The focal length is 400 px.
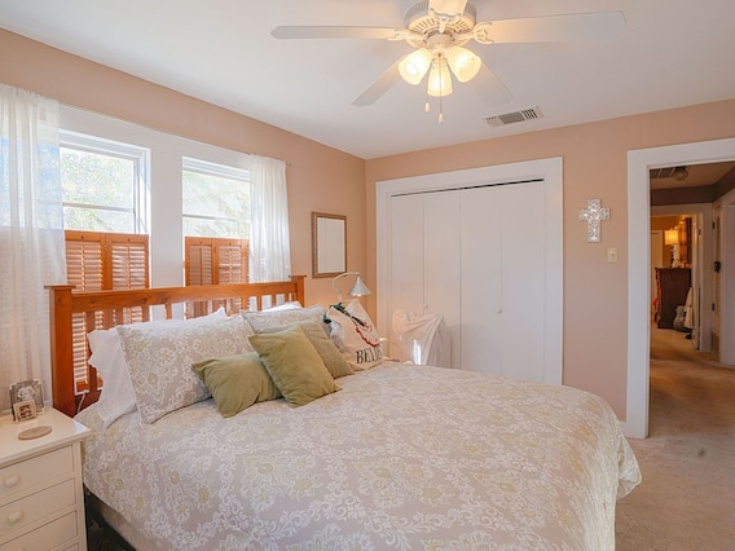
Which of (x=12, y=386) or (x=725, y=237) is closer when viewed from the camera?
(x=12, y=386)

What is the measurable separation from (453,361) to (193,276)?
97.0 inches

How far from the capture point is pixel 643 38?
6.42 feet

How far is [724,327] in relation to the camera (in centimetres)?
536

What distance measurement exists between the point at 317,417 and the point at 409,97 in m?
2.10

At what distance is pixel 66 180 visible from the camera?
2.13 meters

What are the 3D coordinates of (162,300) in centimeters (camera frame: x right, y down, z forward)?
(-117, 14, 230)

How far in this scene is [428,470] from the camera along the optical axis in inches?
49.0

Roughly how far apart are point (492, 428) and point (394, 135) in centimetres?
266

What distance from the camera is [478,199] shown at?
3708 mm

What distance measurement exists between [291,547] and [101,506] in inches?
49.1

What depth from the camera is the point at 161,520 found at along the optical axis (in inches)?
56.2

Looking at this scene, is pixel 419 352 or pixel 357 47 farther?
pixel 419 352

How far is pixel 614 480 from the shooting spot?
168 centimetres

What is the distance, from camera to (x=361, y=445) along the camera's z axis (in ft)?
4.63

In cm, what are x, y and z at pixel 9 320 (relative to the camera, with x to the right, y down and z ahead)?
(-161, 20, 182)

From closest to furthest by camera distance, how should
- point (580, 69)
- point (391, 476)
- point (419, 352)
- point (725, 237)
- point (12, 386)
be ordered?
point (391, 476), point (12, 386), point (580, 69), point (419, 352), point (725, 237)

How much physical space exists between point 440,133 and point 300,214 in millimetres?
1391

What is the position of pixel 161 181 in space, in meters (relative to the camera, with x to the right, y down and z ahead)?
(-1.26, -0.58, 2.47)

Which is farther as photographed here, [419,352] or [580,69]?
[419,352]

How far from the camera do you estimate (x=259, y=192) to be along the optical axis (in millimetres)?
2997

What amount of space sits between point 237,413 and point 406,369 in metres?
1.08

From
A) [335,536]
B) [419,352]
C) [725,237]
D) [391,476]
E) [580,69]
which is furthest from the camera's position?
[725,237]
